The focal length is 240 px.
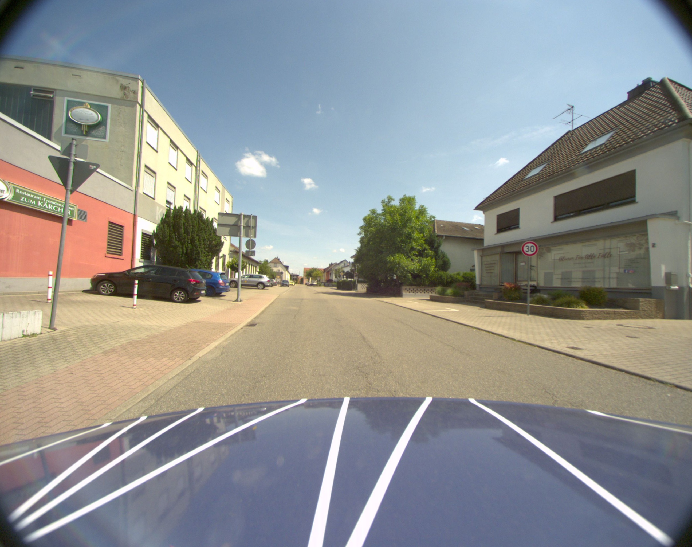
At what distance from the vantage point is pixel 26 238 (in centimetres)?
793

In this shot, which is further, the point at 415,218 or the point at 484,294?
the point at 415,218

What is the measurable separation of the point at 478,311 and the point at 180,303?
13344mm

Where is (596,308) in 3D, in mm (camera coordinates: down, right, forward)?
(1254, 9682, 9466)

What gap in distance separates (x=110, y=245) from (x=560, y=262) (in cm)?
2289

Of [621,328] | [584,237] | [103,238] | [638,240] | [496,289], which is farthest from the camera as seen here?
[496,289]

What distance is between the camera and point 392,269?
2217 centimetres

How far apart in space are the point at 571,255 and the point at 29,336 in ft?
63.2

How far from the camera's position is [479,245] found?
1047 inches

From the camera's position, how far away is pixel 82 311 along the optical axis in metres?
7.21

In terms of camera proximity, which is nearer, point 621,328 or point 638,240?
point 621,328

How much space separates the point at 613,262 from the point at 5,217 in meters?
22.5

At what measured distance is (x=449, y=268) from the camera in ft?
79.7

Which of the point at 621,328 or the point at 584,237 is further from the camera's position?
the point at 584,237

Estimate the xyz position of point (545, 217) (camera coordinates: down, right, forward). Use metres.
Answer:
(-3.52, 11.84, 14.52)

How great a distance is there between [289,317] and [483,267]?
1546 cm

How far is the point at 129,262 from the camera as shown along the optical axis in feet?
41.9

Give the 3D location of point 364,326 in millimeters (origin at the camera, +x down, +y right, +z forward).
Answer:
(1696, 592, 8241)

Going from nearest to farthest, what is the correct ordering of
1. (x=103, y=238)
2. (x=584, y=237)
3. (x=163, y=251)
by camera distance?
(x=103, y=238)
(x=584, y=237)
(x=163, y=251)

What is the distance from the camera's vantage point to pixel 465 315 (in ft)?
34.6

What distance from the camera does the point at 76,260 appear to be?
978 cm

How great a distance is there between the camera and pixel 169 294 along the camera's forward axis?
10.1m

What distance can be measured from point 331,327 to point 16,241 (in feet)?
33.9
